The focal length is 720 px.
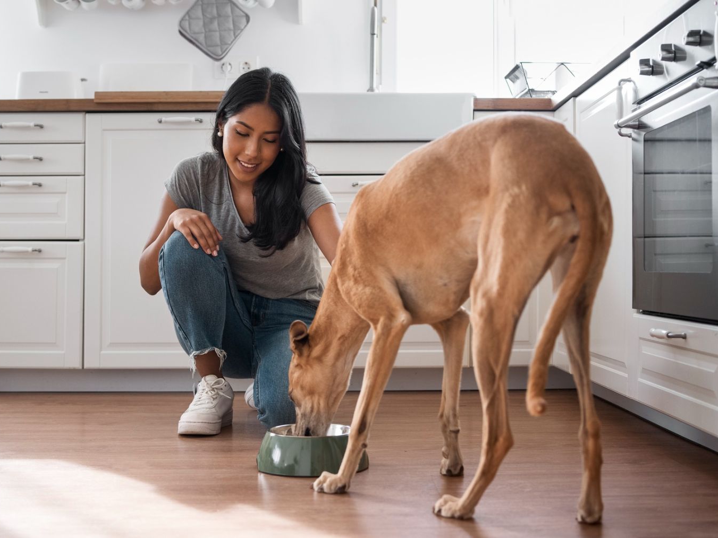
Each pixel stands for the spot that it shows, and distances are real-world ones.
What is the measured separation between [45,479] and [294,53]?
8.46 feet

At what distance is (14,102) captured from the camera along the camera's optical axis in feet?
8.56

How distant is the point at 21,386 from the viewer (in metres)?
2.74

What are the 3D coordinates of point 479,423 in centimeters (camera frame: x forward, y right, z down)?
(205, 34, 44)

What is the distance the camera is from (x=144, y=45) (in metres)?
3.49

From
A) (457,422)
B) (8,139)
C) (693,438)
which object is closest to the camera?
(457,422)

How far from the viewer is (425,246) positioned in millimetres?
1248

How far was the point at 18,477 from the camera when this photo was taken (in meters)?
1.45

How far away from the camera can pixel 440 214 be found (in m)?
1.21

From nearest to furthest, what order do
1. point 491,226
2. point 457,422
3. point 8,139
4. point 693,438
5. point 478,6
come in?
point 491,226 < point 457,422 < point 693,438 < point 8,139 < point 478,6

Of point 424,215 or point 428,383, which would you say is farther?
point 428,383

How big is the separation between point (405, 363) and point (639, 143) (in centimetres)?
119

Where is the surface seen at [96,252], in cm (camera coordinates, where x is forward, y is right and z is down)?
(264, -98, -6)

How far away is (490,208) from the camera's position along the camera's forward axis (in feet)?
3.58

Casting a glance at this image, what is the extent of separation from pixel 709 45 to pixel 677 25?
0.63ft

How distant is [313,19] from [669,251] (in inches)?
93.5

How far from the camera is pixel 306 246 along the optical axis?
79.1 inches

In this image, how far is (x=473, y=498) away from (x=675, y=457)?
749mm

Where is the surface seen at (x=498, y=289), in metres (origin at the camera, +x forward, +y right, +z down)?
(1.04, 0.20, 0.03)

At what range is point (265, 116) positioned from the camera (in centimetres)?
176

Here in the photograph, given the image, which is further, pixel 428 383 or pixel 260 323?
pixel 428 383

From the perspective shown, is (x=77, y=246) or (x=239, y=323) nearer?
(x=239, y=323)

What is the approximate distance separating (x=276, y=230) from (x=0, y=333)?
4.48 ft
